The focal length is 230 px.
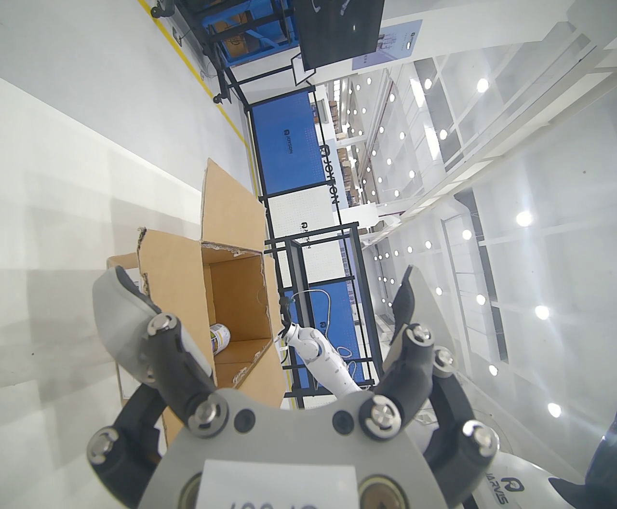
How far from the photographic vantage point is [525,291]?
11.595ft

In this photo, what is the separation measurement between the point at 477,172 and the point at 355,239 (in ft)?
14.546

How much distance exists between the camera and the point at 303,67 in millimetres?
2478

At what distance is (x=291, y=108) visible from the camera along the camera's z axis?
349.0 cm

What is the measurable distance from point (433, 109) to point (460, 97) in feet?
1.626

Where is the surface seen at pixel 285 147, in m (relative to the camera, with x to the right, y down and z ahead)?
(-0.149, -1.695, 3.484)

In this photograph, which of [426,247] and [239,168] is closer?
[239,168]

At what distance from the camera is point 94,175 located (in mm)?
340

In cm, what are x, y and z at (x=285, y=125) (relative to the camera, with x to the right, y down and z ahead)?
(-15.0, -205.0, 349.6)

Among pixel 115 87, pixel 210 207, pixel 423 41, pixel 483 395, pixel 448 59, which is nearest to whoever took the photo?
pixel 210 207

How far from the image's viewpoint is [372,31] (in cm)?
218.4

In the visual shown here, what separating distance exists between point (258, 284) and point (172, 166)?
143.0cm

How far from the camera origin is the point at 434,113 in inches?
166.17

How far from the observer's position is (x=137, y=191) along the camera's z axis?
0.423 metres

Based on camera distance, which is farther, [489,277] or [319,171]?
[489,277]

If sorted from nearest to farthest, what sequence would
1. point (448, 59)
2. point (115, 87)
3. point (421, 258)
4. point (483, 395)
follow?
point (115, 87), point (448, 59), point (483, 395), point (421, 258)

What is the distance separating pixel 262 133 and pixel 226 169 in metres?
1.444

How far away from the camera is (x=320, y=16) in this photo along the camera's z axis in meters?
1.965

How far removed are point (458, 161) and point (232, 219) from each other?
16.680 feet

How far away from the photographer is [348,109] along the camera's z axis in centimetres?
538.7

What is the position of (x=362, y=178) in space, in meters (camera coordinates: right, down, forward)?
(1.710, -2.031, 5.778)

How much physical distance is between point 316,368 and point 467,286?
16.520ft

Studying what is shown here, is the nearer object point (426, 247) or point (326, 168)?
point (326, 168)
